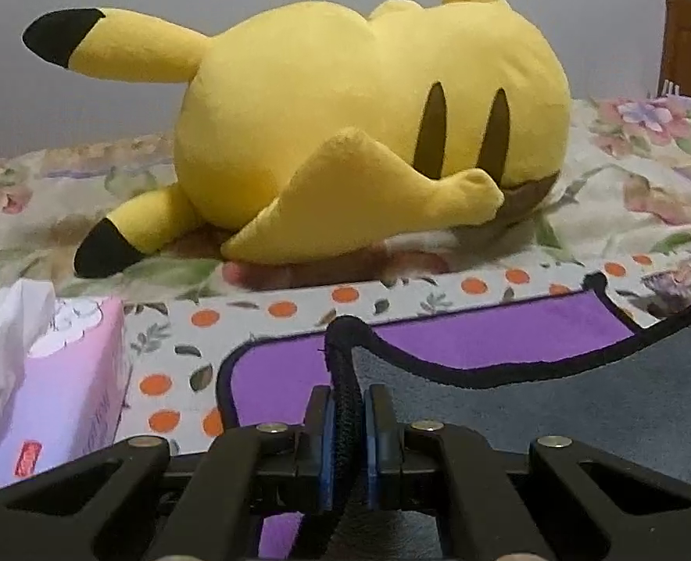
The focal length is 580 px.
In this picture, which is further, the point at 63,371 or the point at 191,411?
the point at 191,411

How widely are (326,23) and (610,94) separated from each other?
1.543 metres

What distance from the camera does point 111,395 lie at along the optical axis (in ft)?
0.979

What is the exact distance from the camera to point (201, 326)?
1.320 feet

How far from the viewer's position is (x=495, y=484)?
0.081 metres

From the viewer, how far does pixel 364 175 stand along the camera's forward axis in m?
0.413

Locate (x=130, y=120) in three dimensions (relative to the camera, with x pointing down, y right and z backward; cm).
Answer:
(-43.0, -58.4, -146.6)

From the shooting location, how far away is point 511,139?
1.640 feet

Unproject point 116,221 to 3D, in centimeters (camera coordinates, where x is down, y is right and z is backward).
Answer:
(-5.3, -21.1, -50.6)

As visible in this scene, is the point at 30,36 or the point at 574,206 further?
the point at 574,206

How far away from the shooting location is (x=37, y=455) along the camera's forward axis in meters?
0.219

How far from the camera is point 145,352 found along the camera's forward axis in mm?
375

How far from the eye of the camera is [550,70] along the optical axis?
498 millimetres

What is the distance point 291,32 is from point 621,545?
0.485m

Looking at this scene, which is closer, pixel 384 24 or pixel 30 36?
pixel 30 36

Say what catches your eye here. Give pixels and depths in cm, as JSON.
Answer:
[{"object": "tissue box", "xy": [37, 396], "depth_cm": 24.7}, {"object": "big yellow plush toy", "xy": [349, 137], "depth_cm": 39.5}]

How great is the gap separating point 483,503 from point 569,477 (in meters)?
0.016

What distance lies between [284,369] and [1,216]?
0.448 m
